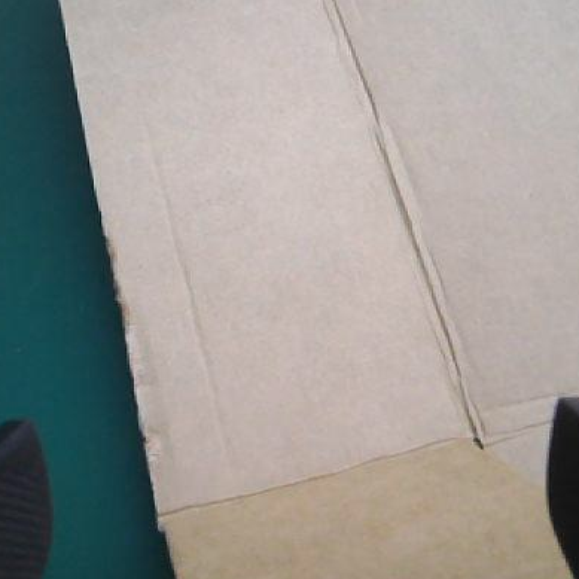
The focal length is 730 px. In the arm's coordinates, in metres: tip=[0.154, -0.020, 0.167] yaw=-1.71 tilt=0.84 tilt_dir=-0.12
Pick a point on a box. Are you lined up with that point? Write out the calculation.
Box: pixel (264, 247)
Where the gripper would land, going straight down: (301, 546)
Error right in the picture ≈ -0.010 m
Error up in the picture ≈ 0.099 m
Picture right, in the arm's axes = (cos(yaw), sin(yaw)) = (cos(-1.71), sin(-1.71)) = (-0.139, -0.990)
Picture up, in the arm's axes = (-sin(yaw), cos(yaw)) = (0.990, -0.139)
Move = error right * picture right + error up * picture up = -0.010 * (-0.139, -0.990) + 0.099 * (0.990, -0.139) = (0.099, -0.004) m
New position = tip + move = (0.154, -0.020) + (0.099, -0.004) = (0.253, -0.024) m
Distance to move = sqrt(0.099^2 + (-0.004)^2) = 0.099 m
Lined up (within 0.02 m)? 0.099 >= 0.02, so no
